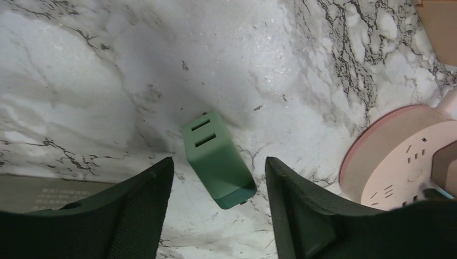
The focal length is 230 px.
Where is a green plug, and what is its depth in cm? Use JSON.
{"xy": [215, 162], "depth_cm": 12.1}
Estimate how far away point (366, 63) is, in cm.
16.3
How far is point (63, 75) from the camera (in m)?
0.119
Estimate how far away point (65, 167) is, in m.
0.144
